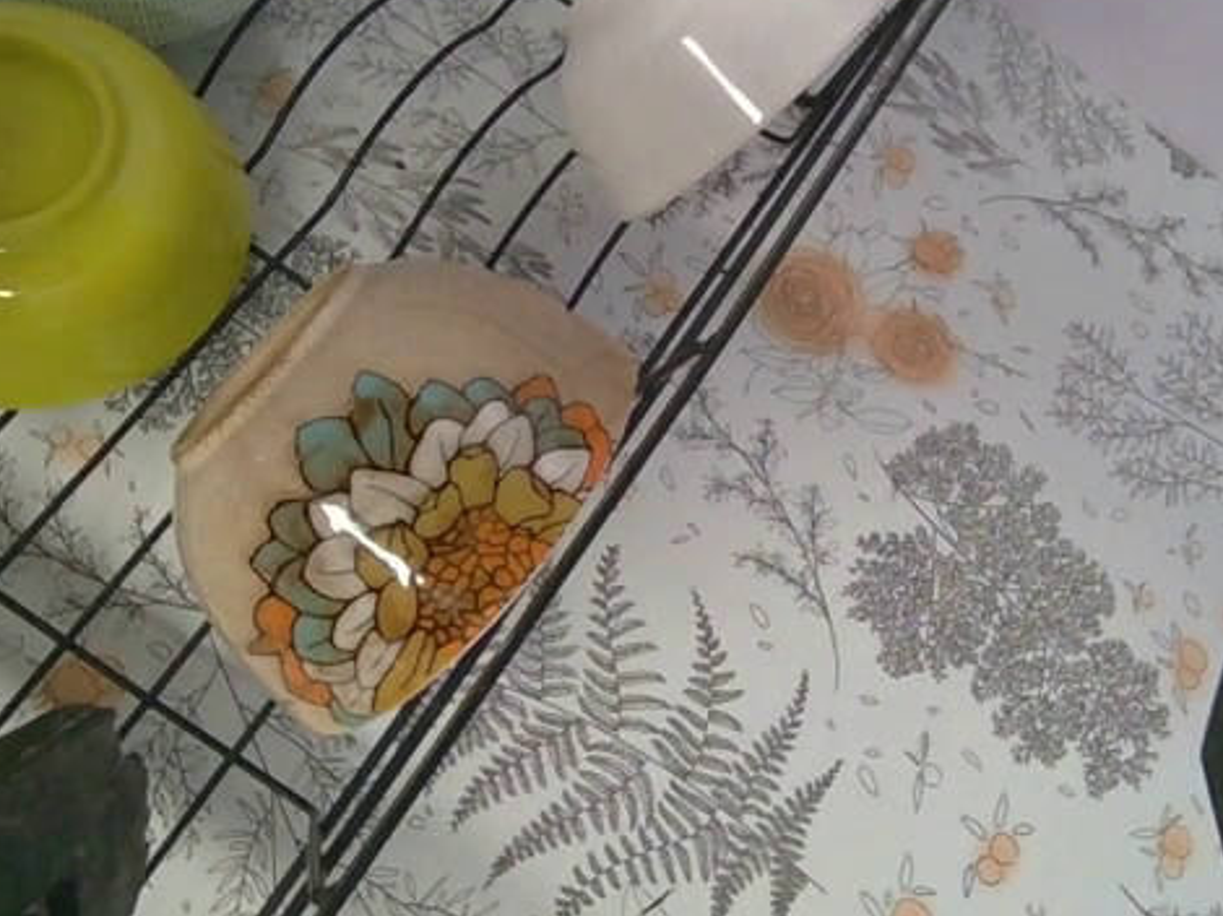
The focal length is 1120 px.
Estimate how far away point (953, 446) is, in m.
0.383
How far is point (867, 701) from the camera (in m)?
0.349
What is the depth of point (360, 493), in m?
0.212
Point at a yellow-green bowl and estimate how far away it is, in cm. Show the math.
Pixel: (37, 201)
Opposite edges: (33, 406), (63, 9)
Span in pixels = √((63 - 33)² + (406 - 9)²) = 398 px
True span ≈ 10.4 cm
Depth = focal length × true span / span in pixels = 1120 × 10.4 / 398 = 29.3 cm
